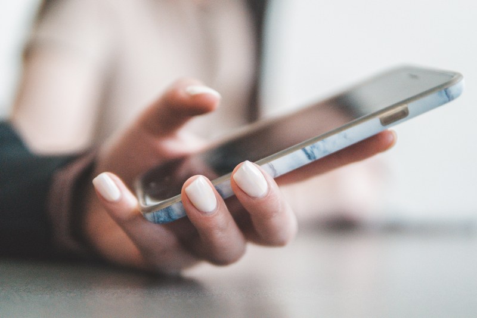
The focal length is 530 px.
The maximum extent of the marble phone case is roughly 5 inches.
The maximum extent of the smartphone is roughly 5 inches.
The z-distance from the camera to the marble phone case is 7 inches.
